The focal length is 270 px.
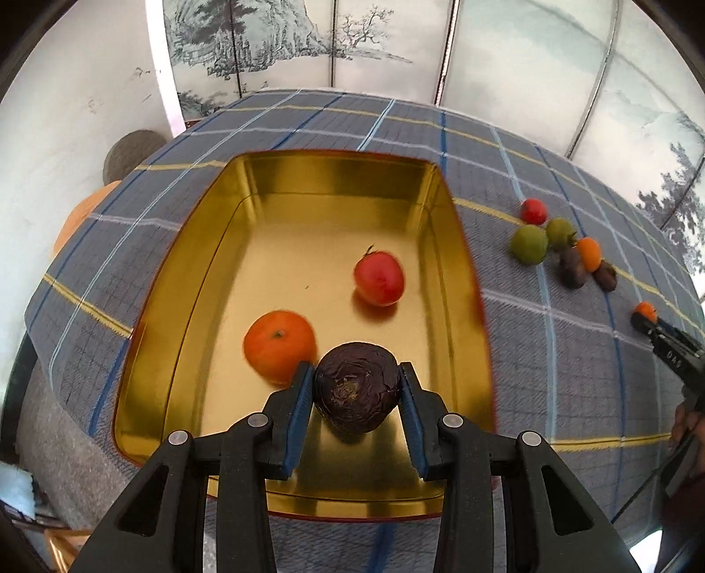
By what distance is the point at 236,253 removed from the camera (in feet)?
0.641

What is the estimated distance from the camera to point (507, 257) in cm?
21.2

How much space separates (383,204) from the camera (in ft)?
0.762

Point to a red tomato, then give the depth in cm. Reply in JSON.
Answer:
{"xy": [378, 277], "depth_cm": 16.0}

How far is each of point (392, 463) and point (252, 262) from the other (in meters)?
0.165

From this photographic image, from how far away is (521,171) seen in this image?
0.313m

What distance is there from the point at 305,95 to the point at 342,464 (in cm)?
59.1

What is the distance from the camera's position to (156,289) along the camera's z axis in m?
0.124

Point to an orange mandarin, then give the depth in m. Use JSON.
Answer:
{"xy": [279, 344], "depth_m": 0.127}

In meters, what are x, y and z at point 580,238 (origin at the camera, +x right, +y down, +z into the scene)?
(0.282, -0.075, 0.243)

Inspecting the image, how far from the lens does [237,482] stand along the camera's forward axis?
0.164ft

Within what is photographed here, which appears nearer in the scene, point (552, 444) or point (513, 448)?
point (513, 448)

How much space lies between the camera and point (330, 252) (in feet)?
0.658

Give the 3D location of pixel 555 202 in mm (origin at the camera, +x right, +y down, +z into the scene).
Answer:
(280, -132, 279)

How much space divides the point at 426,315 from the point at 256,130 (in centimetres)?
35.7

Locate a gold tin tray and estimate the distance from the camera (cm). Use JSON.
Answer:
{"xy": [334, 176], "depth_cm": 21.7}

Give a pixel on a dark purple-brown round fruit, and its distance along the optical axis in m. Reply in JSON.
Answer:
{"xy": [356, 388], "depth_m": 0.101}

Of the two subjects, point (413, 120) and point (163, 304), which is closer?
point (163, 304)

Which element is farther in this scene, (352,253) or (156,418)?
(352,253)

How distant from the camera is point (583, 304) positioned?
189 mm

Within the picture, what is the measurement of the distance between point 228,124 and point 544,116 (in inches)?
35.03
